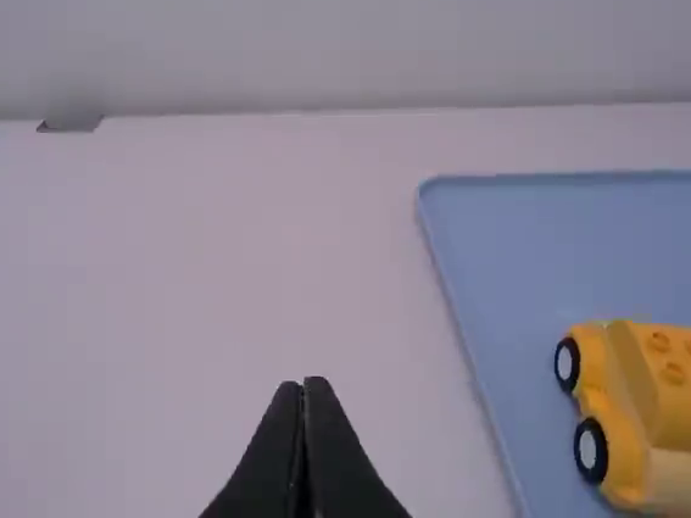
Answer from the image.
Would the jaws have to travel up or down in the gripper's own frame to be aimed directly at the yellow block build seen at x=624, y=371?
down

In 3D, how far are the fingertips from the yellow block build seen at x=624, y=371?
7.7 in

